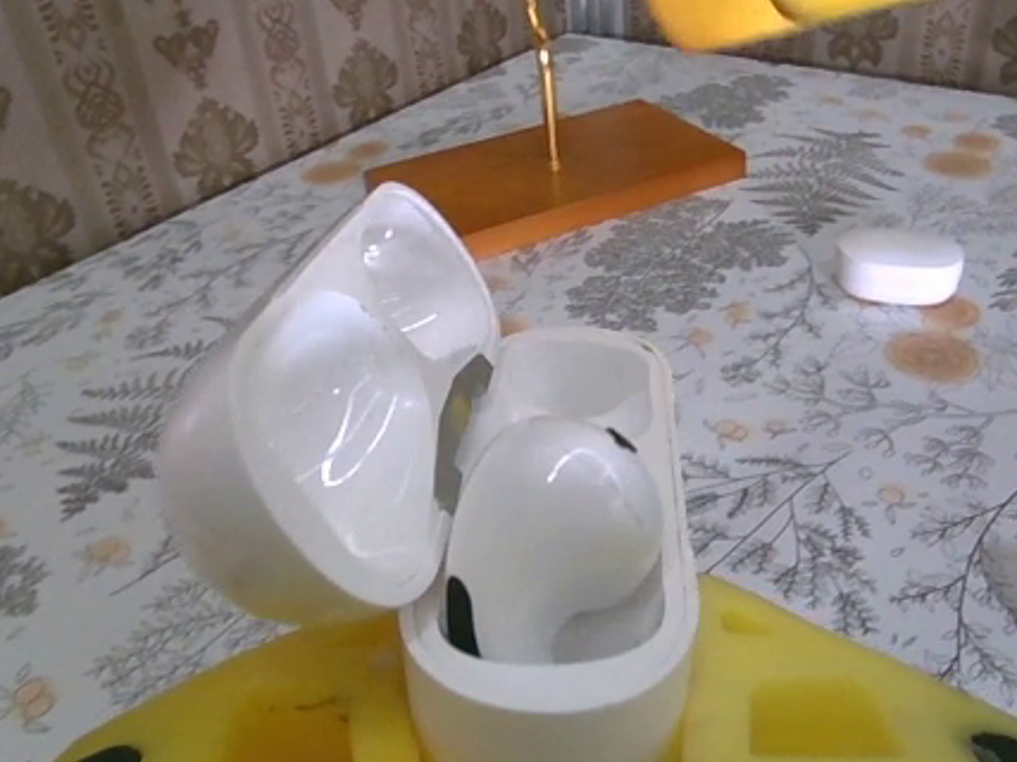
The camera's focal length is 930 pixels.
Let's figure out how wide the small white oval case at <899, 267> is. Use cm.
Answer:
3.8 cm
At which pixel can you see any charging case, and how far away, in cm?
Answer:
<541, 677>, 5.9 cm
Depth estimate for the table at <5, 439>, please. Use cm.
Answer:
41.2 cm
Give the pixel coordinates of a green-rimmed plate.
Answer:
not in view
